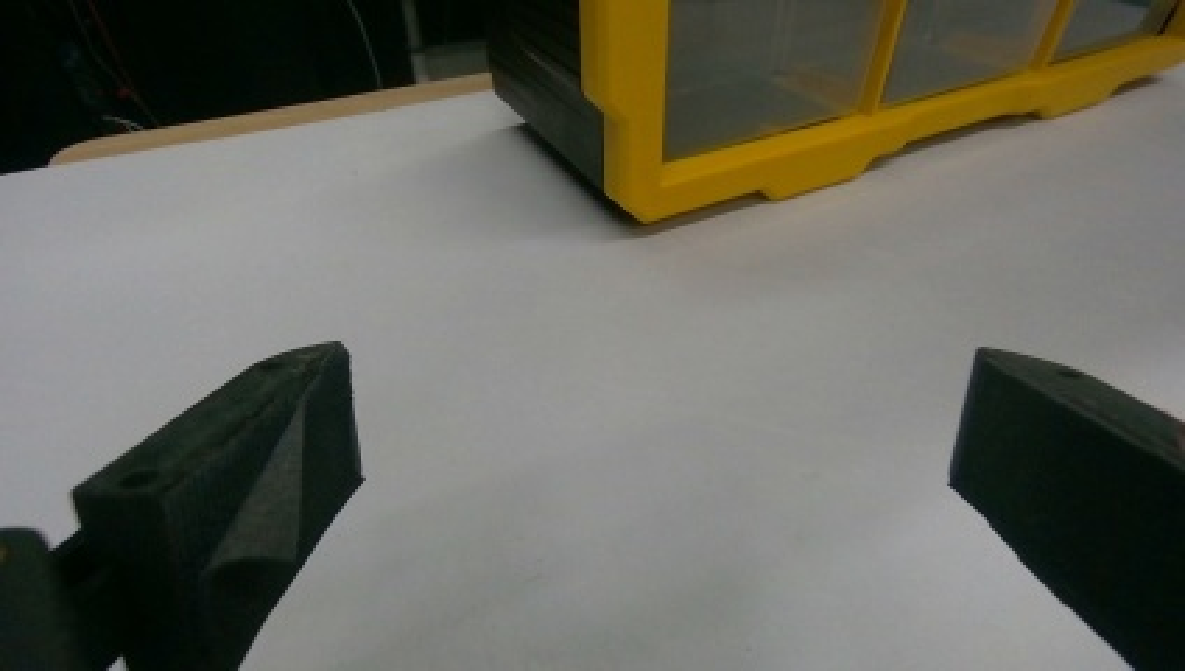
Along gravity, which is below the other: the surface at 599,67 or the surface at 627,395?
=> The surface at 627,395 is lower.
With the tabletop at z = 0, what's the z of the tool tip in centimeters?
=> The drop is 6 cm.
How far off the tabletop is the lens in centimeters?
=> It's 13 cm up.
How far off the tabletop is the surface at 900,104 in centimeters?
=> It's 3 cm up.
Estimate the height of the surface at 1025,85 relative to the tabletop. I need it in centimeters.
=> Its height is 3 cm.
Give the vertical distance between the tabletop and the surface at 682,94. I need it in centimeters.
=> Its height is 5 cm.
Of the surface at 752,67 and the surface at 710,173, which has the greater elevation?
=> It's the surface at 752,67.
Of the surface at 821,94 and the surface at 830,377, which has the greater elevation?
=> The surface at 821,94 is higher.
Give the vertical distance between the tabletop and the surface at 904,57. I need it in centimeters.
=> It's 5 cm up.
